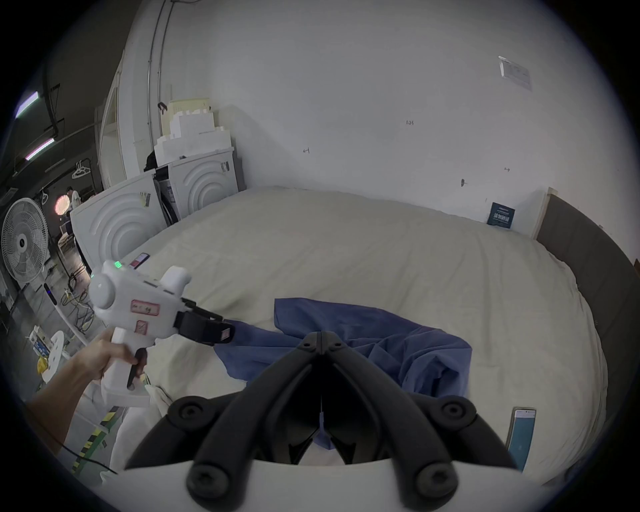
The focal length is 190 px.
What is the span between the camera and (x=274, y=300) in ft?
1.33

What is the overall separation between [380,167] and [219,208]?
958 mm

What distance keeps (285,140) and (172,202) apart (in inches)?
33.86

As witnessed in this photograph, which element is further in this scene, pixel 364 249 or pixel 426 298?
pixel 364 249

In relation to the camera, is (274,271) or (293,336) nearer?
(293,336)

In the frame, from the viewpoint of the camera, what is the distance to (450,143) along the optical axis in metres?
0.74

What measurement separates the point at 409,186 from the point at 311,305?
0.95 metres

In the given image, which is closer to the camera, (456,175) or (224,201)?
(456,175)

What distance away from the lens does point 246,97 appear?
1048 mm

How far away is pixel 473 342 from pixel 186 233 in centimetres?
106.8

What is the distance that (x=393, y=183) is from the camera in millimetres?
1007

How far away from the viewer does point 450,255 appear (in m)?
0.52

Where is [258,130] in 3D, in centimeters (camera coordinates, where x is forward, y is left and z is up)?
(117.3, 46.4, 94.9)

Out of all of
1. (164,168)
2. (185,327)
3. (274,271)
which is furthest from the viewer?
(164,168)

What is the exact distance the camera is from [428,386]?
19.2 cm

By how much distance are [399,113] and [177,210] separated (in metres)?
1.43

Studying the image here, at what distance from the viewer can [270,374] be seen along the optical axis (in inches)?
2.64

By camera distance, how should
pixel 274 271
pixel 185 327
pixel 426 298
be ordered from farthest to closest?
pixel 274 271
pixel 426 298
pixel 185 327

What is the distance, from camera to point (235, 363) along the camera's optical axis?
0.26 meters

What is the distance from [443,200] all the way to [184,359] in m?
1.29

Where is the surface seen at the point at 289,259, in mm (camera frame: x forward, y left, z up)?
(532, 85, -8)

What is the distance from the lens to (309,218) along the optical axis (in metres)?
0.76

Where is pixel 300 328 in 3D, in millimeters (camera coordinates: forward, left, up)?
(329, 35, -132)
